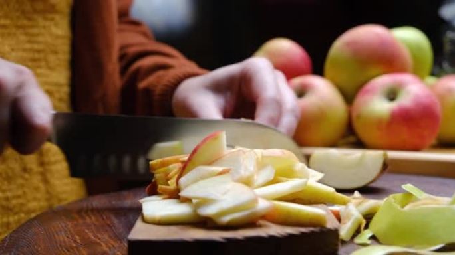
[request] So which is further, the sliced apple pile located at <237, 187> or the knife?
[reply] The knife
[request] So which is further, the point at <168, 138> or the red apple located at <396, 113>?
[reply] The red apple located at <396, 113>
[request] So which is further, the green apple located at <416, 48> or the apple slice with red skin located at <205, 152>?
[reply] The green apple
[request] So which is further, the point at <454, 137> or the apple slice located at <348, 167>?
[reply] The point at <454, 137>
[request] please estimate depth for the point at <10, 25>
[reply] Around 70.6 centimetres
